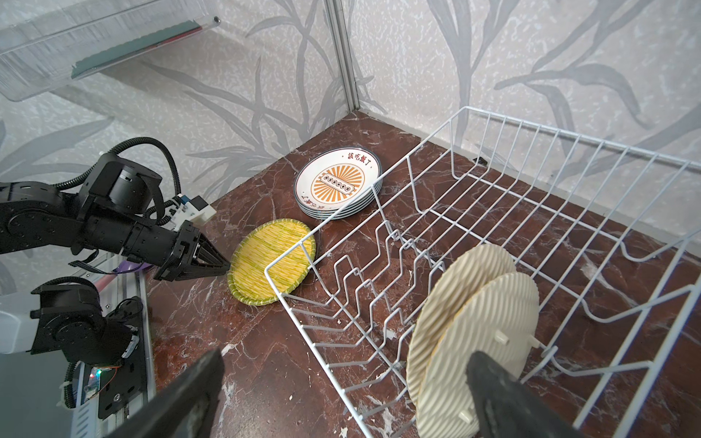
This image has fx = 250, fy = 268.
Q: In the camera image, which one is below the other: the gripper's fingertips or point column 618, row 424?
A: Point column 618, row 424.
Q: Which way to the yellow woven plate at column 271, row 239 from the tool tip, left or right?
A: Left.
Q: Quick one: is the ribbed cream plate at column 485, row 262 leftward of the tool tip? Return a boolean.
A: False
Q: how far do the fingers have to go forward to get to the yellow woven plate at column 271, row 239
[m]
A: 0.382 m.
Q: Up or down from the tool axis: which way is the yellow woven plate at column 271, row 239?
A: Down.
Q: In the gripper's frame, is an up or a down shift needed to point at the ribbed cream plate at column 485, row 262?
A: Down.
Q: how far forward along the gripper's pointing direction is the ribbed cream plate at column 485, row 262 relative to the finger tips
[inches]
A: 4.9 in.
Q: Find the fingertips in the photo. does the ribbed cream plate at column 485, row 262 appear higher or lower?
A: Higher.
